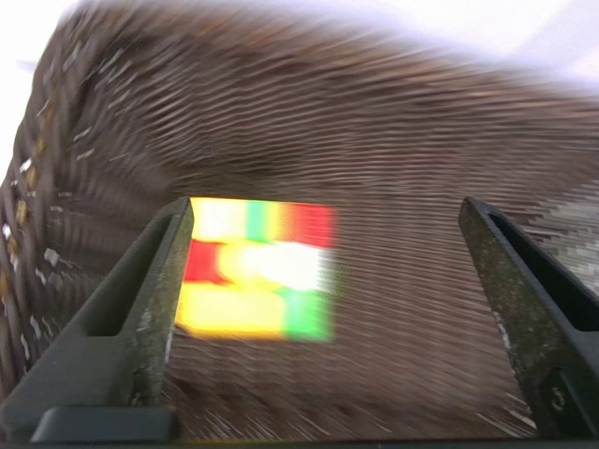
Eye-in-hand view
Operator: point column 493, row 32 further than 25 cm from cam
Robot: yes
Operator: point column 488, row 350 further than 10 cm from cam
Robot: yes
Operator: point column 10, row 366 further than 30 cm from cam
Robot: no
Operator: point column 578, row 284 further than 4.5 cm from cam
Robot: yes
